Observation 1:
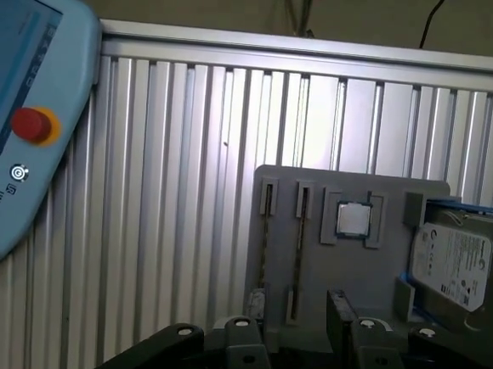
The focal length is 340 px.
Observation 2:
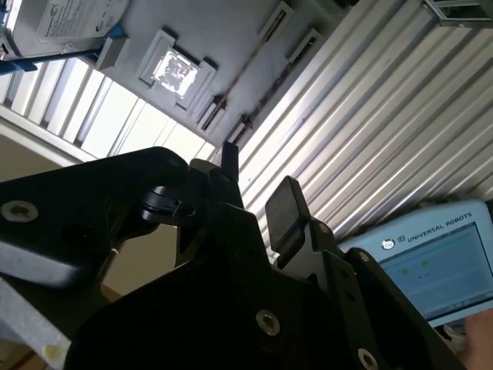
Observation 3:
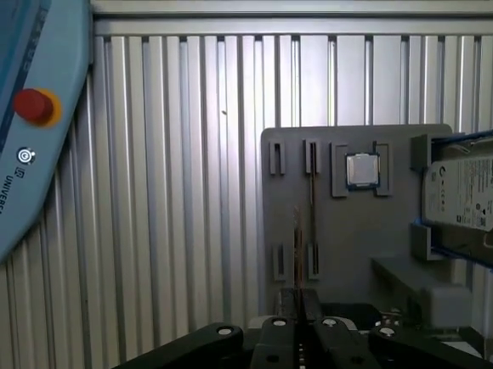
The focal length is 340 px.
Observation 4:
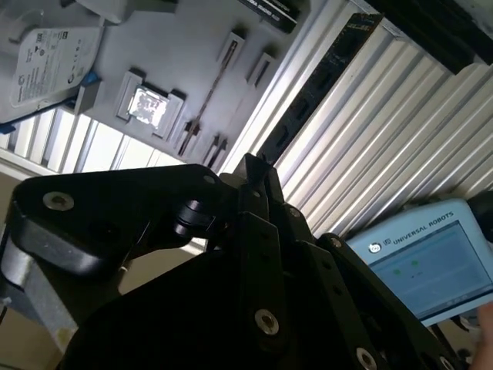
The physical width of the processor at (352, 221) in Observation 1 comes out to 3.3 centimetres.
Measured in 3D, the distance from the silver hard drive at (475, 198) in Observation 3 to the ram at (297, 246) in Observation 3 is 17.1 centimetres.
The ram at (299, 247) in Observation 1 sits 35.1 centimetres from the camera.
